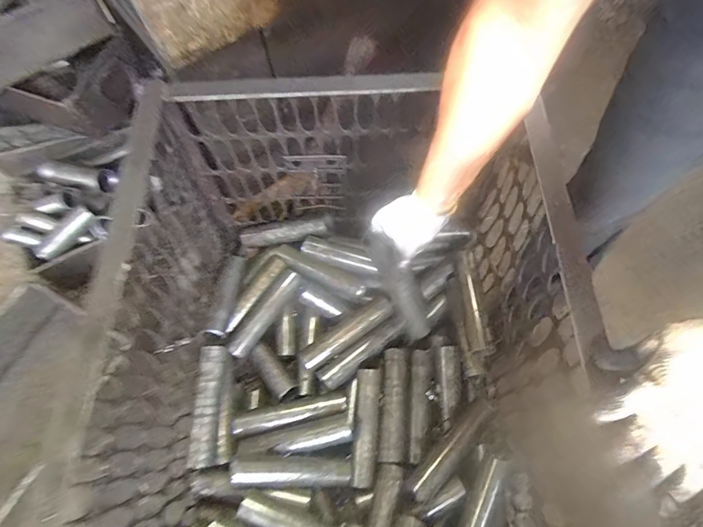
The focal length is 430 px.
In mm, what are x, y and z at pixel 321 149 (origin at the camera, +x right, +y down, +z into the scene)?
(-48, -180, 676)

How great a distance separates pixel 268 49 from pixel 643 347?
65.1cm

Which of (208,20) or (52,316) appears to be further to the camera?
(52,316)

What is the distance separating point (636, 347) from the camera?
370 mm

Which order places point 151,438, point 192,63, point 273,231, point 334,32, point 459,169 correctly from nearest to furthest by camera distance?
point 459,169, point 151,438, point 192,63, point 334,32, point 273,231

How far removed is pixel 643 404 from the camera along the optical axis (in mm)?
342

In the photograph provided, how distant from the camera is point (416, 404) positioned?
717mm

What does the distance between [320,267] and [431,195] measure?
1.118 ft

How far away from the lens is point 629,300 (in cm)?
110.3

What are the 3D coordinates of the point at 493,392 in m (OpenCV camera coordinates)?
(0.233, 0.212, 0.702)

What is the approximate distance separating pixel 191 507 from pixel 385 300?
459 millimetres

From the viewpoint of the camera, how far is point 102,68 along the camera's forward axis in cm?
93.6

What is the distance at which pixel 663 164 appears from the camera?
1.641 feet

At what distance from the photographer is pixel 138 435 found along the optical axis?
0.519m

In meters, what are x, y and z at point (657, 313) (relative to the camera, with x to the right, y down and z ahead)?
(0.777, 0.126, 1.086)

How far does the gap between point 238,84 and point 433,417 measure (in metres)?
0.587

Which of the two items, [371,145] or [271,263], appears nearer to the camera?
[371,145]

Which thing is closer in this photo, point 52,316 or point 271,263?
point 271,263

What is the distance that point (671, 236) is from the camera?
1084mm

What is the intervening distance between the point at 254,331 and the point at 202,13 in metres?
0.499

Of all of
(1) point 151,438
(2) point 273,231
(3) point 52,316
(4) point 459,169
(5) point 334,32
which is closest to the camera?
(4) point 459,169

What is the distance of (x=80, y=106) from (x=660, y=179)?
109.3cm

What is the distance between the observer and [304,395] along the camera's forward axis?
76.1cm
